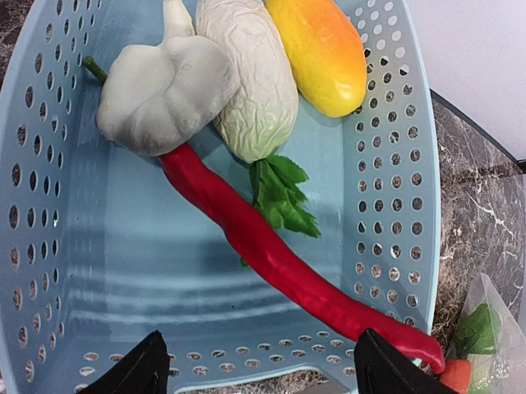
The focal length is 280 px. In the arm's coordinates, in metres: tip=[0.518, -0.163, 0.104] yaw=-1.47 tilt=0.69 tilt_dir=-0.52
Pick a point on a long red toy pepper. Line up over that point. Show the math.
Long red toy pepper: at (251, 235)
Spot straight below the gripper: (206, 301)
Error right in the picture ~ 0.013 m
Error up in the picture ~ 0.041 m
Picture right, in the arm's axes = (cos(yaw), sin(yaw)) = (cos(-1.47), sin(-1.47)) = (0.101, -0.995)
Picture up, in the arm's axes = (-sin(yaw), cos(yaw)) = (0.995, 0.101)
Move = error right * picture right + error up * picture up = 0.013 * (0.101, -0.995) + 0.041 * (0.995, 0.101) = (0.042, -0.009) m
Goal = tip + move = (0.518, -0.163) + (0.042, -0.009) = (0.560, -0.172) m
Length of the move = sqrt(0.042**2 + (-0.009)**2) = 0.043 m
Lined up already (within 0.02 m)? 0.043 >= 0.02, so no
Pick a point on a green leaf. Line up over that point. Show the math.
Green leaf: at (477, 332)
Spot straight below the gripper: (206, 301)
Error right in the picture ~ 0.315 m
Error up in the picture ~ -0.095 m
Picture right, in the arm's axes = (cos(yaw), sin(yaw)) = (cos(-1.47), sin(-1.47)) = (0.101, -0.995)
Picture up, in the arm's axes = (-sin(yaw), cos(yaw)) = (0.995, 0.101)
Move = error right * picture right + error up * picture up = 0.315 * (0.101, -0.995) + (-0.095) * (0.995, 0.101) = (-0.063, -0.323) m
Goal = tip + move = (0.518, -0.163) + (-0.063, -0.323) = (0.455, -0.486) m
Length of the move = sqrt((-0.063)**2 + (-0.323)**2) = 0.329 m
Lined up already (within 0.02 m)? 0.329 >= 0.02, so no
